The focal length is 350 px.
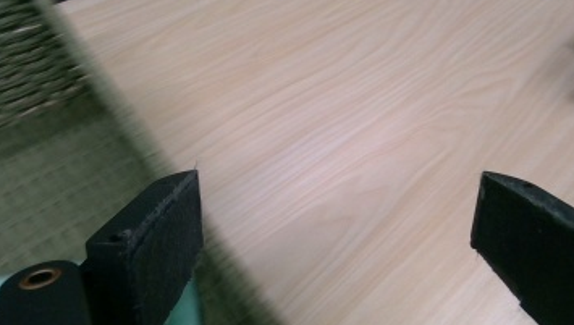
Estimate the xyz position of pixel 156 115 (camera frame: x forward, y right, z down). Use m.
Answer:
(0.310, -0.113, -0.040)

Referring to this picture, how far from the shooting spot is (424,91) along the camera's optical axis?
337 millimetres

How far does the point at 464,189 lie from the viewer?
0.930 feet

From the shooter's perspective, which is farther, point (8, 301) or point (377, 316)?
point (377, 316)

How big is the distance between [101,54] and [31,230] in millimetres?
178

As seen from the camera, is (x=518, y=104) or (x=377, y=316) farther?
(x=518, y=104)

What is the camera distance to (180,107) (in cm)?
31.5

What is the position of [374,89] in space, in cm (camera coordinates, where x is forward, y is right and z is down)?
(33.4, 8.4, -7.0)

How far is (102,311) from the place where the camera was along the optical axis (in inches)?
2.59

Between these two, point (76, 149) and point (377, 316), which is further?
point (76, 149)

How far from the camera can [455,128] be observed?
0.315 metres

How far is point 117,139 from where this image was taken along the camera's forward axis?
0.952ft

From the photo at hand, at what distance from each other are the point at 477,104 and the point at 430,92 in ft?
0.155

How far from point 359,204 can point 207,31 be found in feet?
0.772

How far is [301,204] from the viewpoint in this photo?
0.271m

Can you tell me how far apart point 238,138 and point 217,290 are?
4.89 inches

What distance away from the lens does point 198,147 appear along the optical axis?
0.294 metres

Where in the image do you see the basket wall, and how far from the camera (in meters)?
[15,63], 0.266 meters
